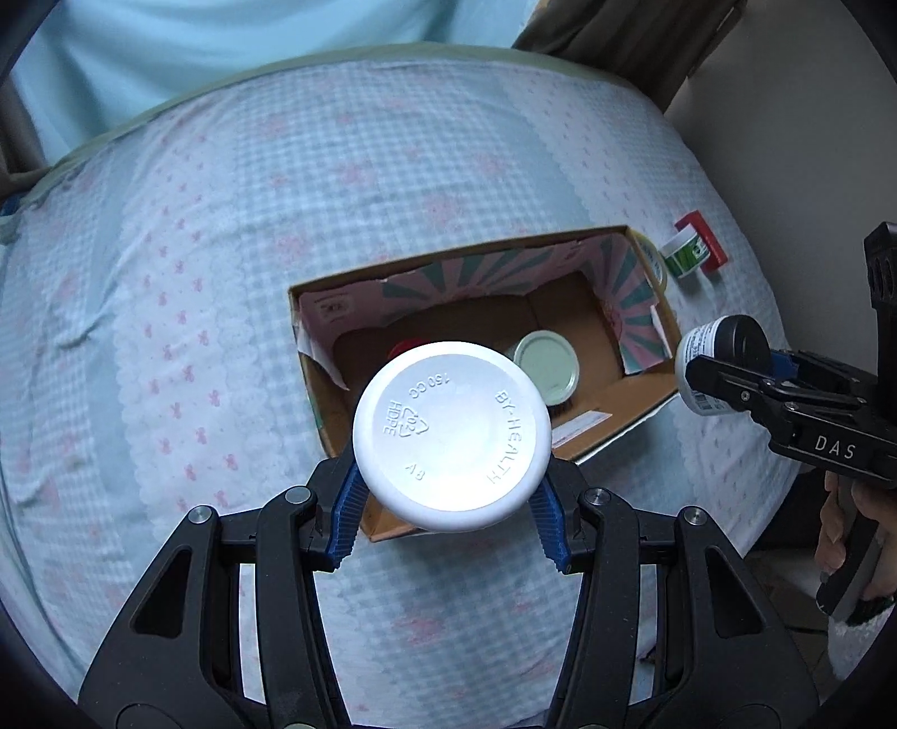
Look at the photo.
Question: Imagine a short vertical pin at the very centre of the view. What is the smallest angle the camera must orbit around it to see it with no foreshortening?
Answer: 73 degrees

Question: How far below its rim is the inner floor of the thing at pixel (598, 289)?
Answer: 4 inches

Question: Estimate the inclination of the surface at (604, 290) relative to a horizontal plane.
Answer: 89 degrees

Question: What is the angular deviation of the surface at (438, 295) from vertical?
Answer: 4 degrees

